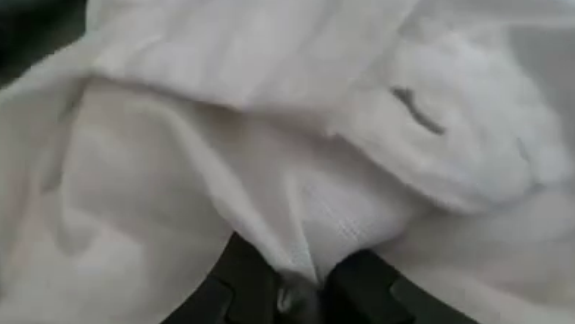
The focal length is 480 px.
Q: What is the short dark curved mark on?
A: The mark is on the pale, fuzzy-looking area at the upper right.
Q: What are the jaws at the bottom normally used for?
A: They are used for gripping and holding things.
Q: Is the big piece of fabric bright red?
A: No, the fabric is white or off-white, not red.
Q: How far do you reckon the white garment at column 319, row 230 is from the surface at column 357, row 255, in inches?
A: 0.3 inches
